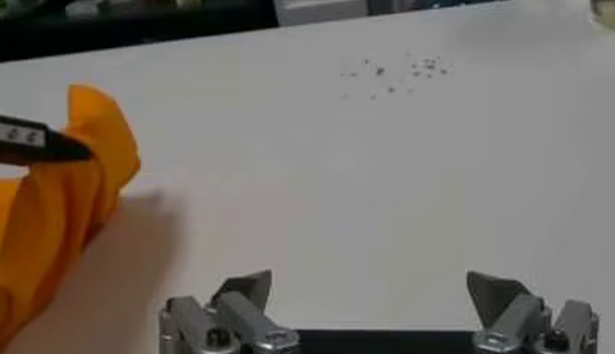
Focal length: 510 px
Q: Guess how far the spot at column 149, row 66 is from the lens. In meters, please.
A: About 0.670m
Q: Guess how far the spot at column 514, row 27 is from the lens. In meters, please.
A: About 0.589m
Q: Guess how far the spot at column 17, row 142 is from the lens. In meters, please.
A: About 0.283m
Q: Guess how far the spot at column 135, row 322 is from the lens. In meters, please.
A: About 0.357m
